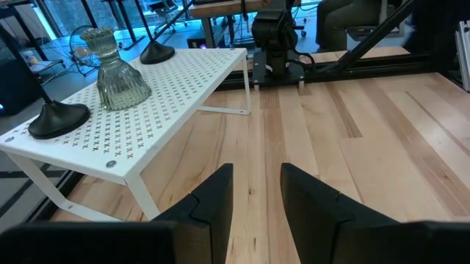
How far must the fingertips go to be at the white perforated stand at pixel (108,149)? 193 mm
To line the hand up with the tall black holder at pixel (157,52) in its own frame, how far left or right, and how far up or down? left: 158 mm, up: 49 mm
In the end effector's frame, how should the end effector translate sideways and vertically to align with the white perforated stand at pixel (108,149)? left: 142 mm, down: 42 mm
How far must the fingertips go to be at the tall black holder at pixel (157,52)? 403 mm
